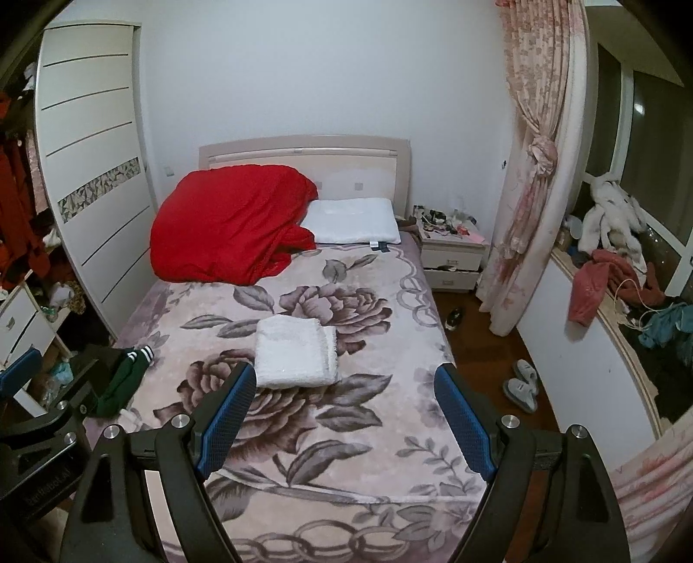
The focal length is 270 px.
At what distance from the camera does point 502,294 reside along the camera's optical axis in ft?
4.581

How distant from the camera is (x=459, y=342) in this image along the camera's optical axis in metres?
1.462

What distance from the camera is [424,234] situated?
1523 mm

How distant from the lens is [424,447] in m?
0.614

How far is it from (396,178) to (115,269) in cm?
191.6

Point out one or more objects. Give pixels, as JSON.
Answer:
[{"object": "pink-red garment", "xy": [589, 290]}]

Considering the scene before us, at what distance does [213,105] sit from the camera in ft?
4.008

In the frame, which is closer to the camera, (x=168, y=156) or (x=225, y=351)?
(x=225, y=351)

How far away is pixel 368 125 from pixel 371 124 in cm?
2.2

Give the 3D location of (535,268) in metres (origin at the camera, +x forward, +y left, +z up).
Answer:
(1.132, -1.011, 0.134)

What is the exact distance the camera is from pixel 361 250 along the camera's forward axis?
1.365 m

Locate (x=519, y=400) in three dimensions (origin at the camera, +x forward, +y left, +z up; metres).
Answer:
(1.079, -0.909, -0.553)

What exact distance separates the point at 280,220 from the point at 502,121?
1554mm

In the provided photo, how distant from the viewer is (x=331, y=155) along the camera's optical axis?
1415mm

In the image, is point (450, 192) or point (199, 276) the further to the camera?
point (450, 192)

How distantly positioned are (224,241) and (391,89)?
49.95 inches

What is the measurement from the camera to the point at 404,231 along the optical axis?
156.6 cm
